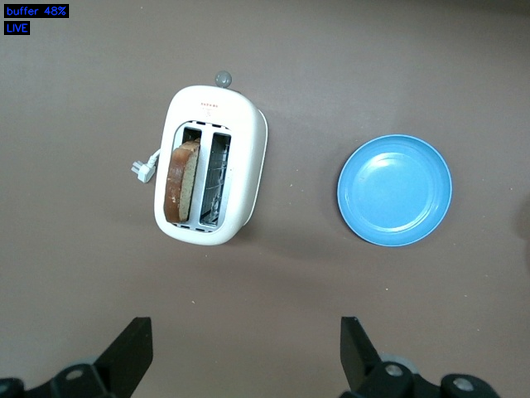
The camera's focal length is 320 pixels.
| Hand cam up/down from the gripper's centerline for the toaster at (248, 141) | up |
